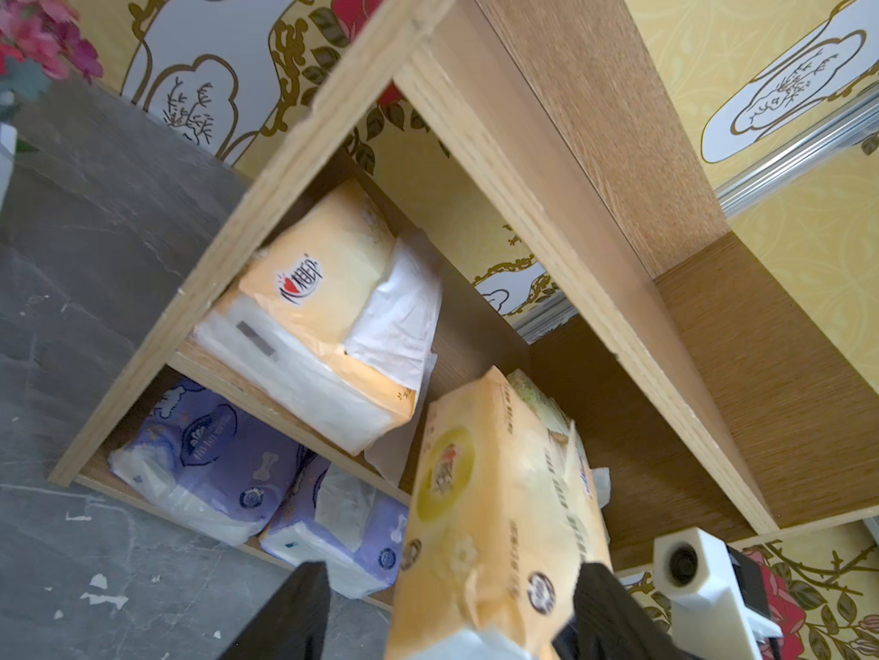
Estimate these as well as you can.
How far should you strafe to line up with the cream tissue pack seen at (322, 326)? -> left 2.1 inches
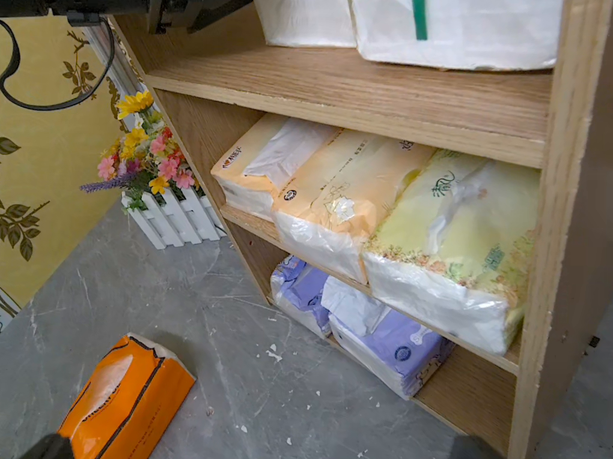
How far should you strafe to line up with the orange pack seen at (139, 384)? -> left 5.0 inches
